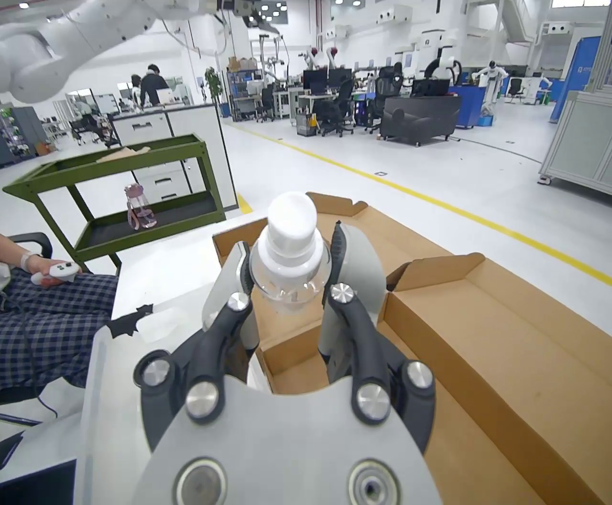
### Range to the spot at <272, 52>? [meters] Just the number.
5.797

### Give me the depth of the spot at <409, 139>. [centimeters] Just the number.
339.3

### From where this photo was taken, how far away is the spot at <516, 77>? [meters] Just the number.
5.158

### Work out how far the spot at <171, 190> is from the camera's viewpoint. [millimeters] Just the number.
1932

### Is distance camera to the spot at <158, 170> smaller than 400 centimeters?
yes

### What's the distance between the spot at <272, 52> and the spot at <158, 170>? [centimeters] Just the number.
595.6

